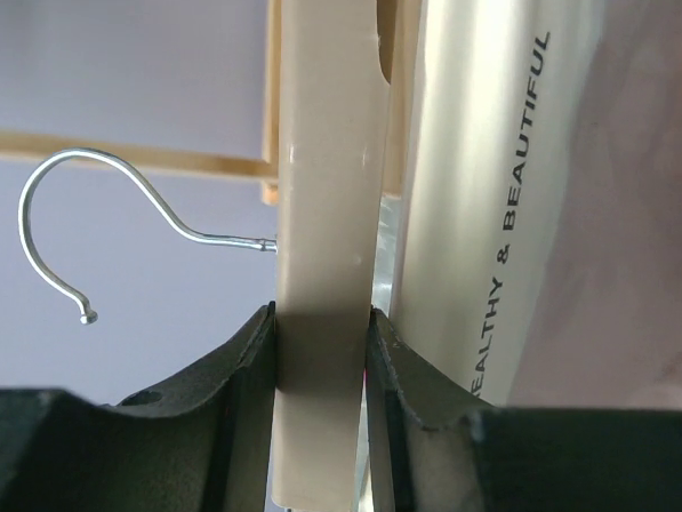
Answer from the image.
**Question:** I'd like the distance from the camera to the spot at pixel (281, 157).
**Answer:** approximately 4.6 in

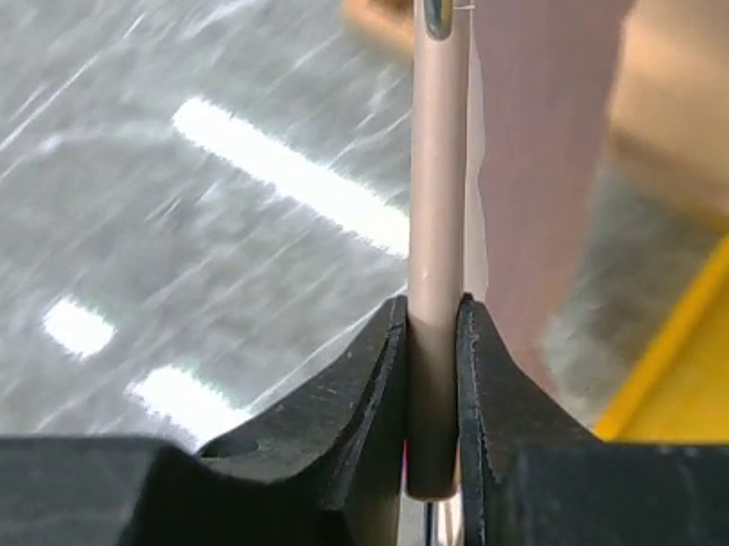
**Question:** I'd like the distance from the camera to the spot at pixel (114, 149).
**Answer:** approximately 21.9 in

